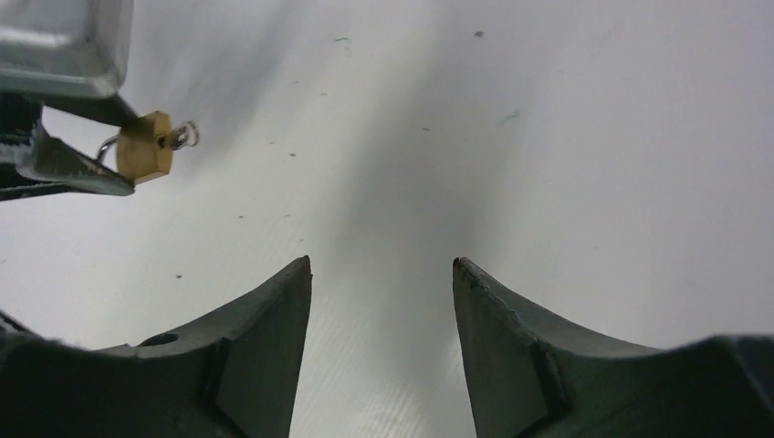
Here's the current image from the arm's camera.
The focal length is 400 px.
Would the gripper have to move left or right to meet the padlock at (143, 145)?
Left
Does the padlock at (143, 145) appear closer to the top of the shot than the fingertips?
Yes
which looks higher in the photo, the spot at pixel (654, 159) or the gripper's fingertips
The spot at pixel (654, 159)
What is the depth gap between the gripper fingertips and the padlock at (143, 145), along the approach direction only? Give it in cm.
8.7 cm
